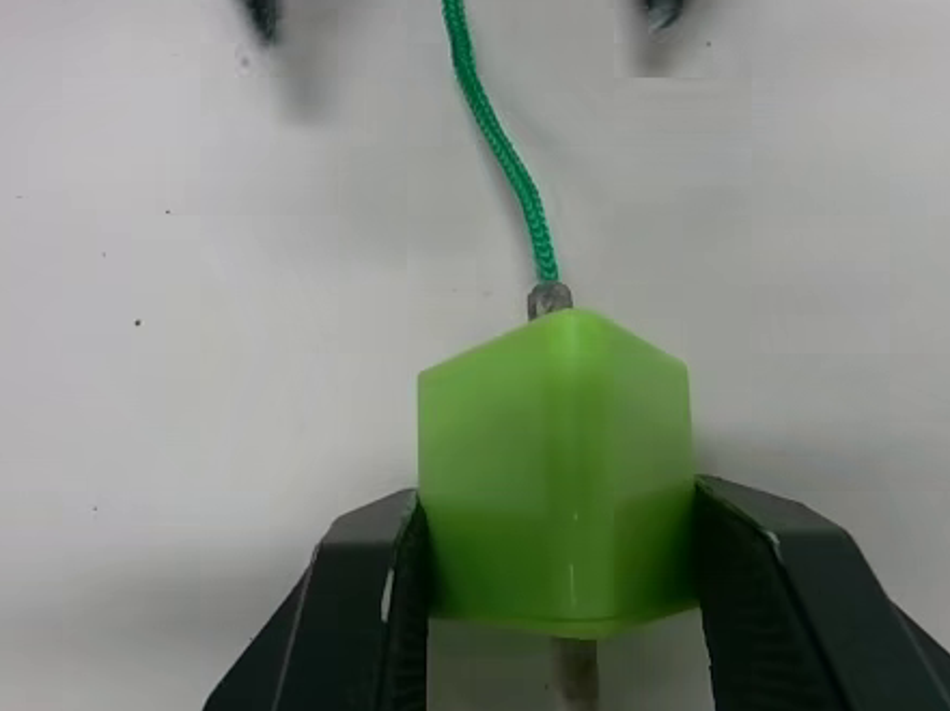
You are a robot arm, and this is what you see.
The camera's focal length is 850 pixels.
the green cube measured width	3 centimetres
the green cube camera distance	8 centimetres
